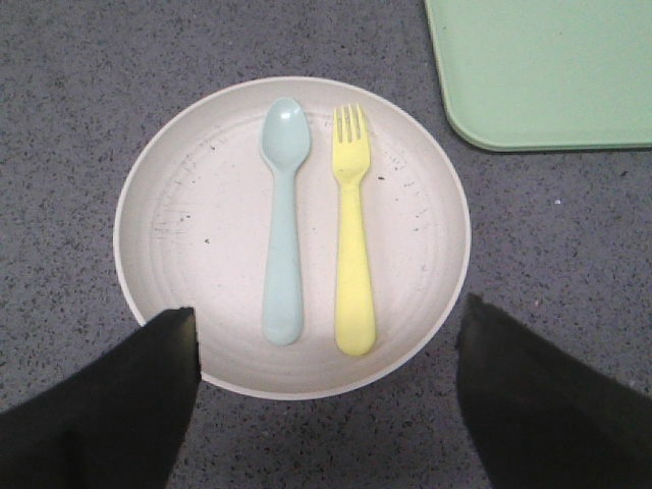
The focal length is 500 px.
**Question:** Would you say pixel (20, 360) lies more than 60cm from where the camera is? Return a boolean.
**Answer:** false

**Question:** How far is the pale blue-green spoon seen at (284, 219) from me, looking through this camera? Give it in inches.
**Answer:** roughly 11.9in

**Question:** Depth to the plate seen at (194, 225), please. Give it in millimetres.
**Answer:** roughly 303mm

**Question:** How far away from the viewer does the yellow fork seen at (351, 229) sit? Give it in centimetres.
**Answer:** roughly 29.5cm

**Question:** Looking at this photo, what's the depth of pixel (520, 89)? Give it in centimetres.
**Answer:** roughly 36.0cm

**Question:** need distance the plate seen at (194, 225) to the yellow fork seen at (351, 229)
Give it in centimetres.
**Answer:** roughly 9.6cm

